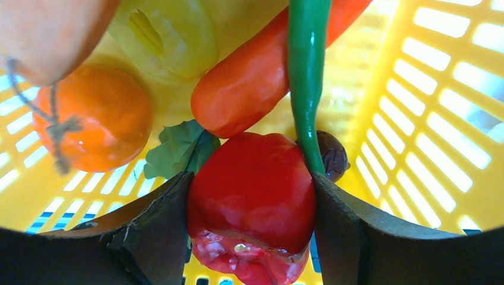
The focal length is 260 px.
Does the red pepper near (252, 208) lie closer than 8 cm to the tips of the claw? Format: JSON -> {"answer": true}
